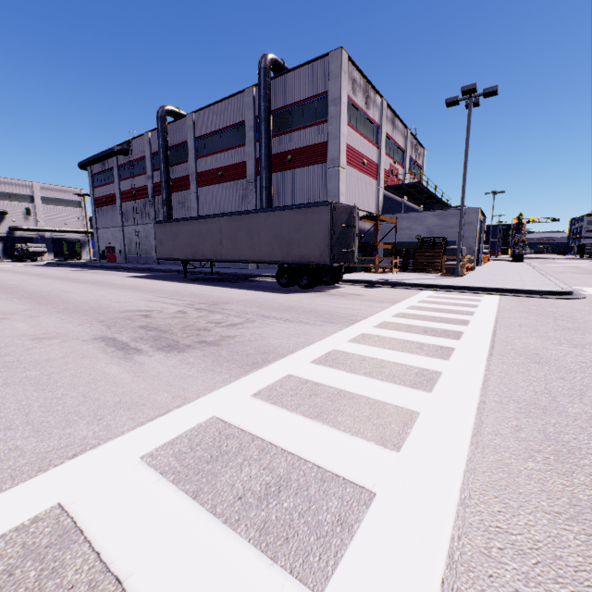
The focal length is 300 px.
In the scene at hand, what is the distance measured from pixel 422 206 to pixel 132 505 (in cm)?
4476

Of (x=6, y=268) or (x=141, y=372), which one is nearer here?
(x=141, y=372)

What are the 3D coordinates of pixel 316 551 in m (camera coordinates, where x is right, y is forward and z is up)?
(0.13, 1.81, -1.57)

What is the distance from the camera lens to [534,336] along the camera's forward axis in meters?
6.39

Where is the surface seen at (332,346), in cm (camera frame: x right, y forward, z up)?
(71, 573, -98)

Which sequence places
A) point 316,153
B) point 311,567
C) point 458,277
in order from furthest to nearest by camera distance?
1. point 316,153
2. point 458,277
3. point 311,567

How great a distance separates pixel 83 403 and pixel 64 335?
12.8 feet

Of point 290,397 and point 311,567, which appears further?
point 290,397

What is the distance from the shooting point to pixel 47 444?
9.29 feet

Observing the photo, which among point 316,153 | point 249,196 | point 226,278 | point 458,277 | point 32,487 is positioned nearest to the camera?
point 32,487

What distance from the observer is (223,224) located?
56.9ft

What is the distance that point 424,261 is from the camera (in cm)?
2333

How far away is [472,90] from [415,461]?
1908 cm

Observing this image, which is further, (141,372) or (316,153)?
(316,153)

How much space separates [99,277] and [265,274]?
1181cm

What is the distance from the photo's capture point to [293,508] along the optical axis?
212 cm

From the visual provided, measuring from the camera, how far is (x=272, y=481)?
237cm

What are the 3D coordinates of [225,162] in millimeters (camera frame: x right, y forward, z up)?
(-6529, 27312, 12333)

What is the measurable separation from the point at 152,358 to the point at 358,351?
3.65 metres

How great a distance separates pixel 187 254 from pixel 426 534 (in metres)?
20.2

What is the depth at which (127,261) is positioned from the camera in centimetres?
4016

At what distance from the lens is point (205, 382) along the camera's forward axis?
416 centimetres

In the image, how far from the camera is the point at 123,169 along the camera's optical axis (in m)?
38.1
